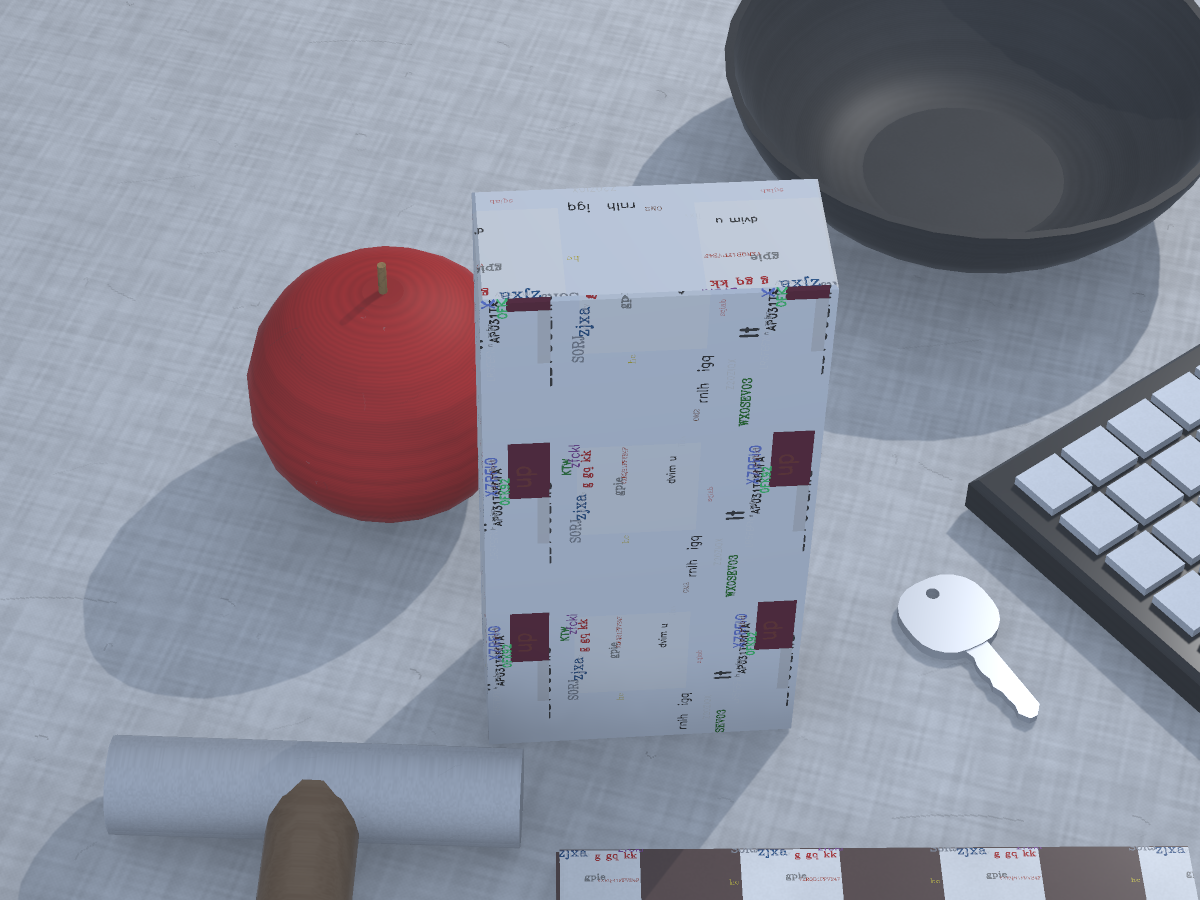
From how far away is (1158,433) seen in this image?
0.84 metres

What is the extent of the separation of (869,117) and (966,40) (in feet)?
0.15

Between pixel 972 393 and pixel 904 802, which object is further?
pixel 972 393

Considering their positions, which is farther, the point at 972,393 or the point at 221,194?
the point at 221,194

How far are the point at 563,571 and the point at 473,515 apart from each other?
11.5 centimetres

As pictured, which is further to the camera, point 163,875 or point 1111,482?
point 1111,482

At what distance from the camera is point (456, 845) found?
744 millimetres

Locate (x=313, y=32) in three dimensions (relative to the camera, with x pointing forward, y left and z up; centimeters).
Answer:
(98.8, 10.2, 14.8)

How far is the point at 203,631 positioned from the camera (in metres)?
0.80

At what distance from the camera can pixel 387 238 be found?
3.005ft

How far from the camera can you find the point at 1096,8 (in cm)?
95.2

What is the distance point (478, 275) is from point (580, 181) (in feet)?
0.94

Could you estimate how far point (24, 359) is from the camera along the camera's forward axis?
34.47 inches

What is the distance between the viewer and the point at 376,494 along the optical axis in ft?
2.60

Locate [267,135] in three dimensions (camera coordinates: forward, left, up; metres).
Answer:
(0.950, 0.113, 0.107)

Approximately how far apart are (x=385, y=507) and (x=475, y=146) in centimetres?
19.2

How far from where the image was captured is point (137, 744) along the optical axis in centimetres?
74.3
